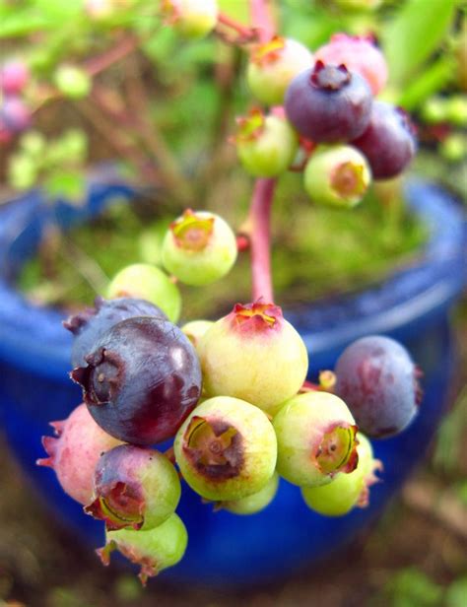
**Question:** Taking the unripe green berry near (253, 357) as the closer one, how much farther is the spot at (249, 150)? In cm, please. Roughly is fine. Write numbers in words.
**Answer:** Three centimetres.

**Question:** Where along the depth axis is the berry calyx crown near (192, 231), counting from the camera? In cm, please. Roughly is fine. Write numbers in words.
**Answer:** Fourteen centimetres.

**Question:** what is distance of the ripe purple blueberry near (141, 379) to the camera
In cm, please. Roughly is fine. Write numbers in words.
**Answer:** Twelve centimetres.

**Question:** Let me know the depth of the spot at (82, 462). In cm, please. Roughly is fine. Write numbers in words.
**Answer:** Thirteen centimetres.

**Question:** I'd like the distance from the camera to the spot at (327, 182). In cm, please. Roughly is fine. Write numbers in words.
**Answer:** Fifteen centimetres.

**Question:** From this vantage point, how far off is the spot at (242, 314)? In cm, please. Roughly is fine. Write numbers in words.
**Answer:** Twelve centimetres.

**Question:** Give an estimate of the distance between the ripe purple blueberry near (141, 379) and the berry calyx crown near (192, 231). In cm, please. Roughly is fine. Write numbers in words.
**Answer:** Three centimetres.

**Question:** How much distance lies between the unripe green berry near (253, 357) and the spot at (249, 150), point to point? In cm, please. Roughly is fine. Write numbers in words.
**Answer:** Four centimetres.

